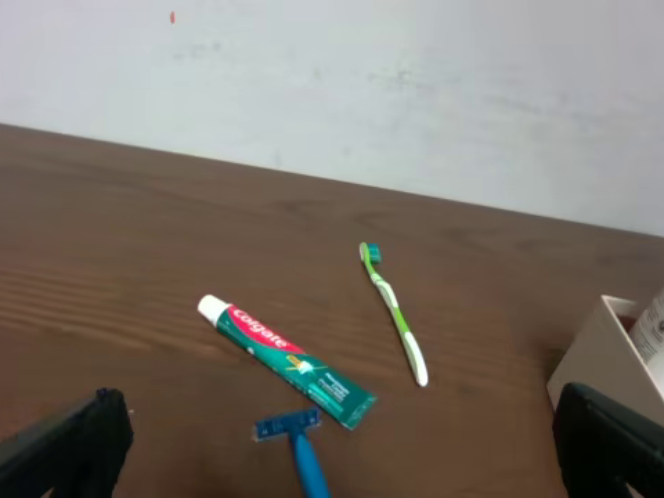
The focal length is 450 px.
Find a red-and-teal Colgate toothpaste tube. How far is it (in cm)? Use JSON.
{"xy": [345, 400], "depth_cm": 29.2}
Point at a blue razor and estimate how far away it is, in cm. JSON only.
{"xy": [289, 423], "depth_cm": 28.0}
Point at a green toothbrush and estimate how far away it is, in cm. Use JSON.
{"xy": [370, 251], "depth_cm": 45.3}
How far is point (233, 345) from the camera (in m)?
0.332
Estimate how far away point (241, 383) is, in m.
0.304
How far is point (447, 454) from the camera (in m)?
0.284
